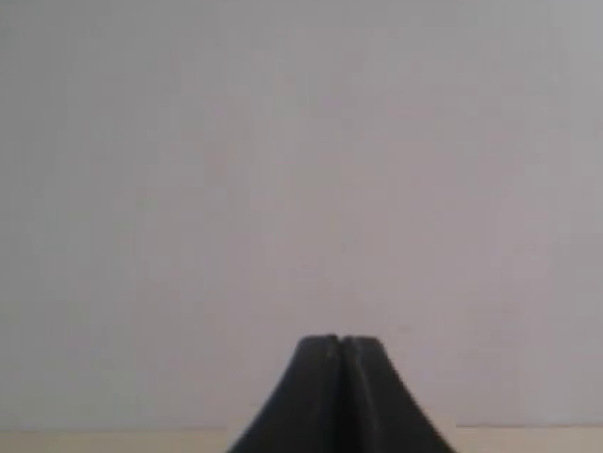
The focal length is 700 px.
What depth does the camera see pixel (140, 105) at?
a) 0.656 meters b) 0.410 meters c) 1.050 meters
a) 0.656 meters
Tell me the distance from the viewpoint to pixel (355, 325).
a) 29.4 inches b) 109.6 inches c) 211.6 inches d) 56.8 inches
a) 29.4 inches
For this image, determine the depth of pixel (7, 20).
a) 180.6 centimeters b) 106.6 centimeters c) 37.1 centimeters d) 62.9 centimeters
d) 62.9 centimeters
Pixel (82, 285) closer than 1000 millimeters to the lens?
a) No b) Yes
b) Yes
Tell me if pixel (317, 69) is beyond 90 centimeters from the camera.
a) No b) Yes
a) No
